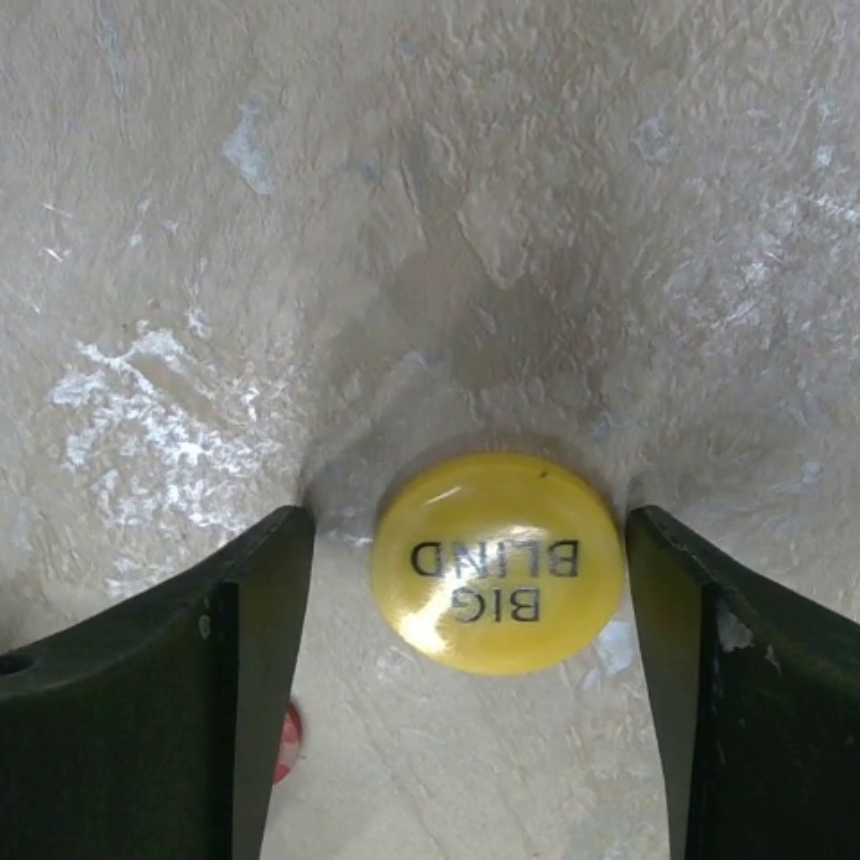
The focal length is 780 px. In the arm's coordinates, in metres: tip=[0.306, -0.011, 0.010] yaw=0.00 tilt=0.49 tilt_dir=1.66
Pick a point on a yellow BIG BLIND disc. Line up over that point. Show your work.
Yellow BIG BLIND disc: pixel (497, 547)
Where the gripper would land: (468, 522)
Error right in the picture: about 0.006 m
Error up in the picture: about -0.002 m
Picture right, in the arm's axes = (cos(yaw), sin(yaw)) = (cos(0.00), sin(0.00)) = (1.000, 0.000)
Picture up, in the arm's axes = (-sin(yaw), cos(yaw)) = (0.000, 1.000)
Move = error right * picture right + error up * picture up = 0.006 * (1.000, 0.000) + (-0.002) * (0.000, 1.000) = (0.006, -0.002) m
Target = tip + move = (0.306, -0.011) + (0.006, -0.002) = (0.312, -0.013) m
Distance to move = sqrt(0.006^2 + (-0.002)^2) = 0.006 m
Lined up already (within 0.02 m)? 0.006 < 0.02, so yes
